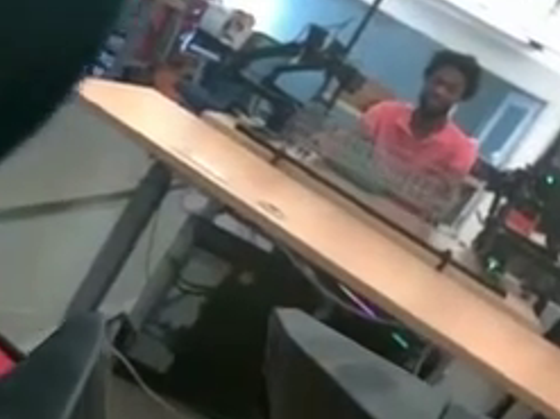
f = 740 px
Can you tell me which is farther away, pixel 406,78 or pixel 207,146?
Pixel 406,78.

Tell me if pixel 134,109 is beyond 3 metres from the camera.
No.

Can you tell if pixel 413,46 is more than 4.8 metres away from the camera?
No.

how far is it pixel 284,137 to pixel 304,141
0.08 metres.

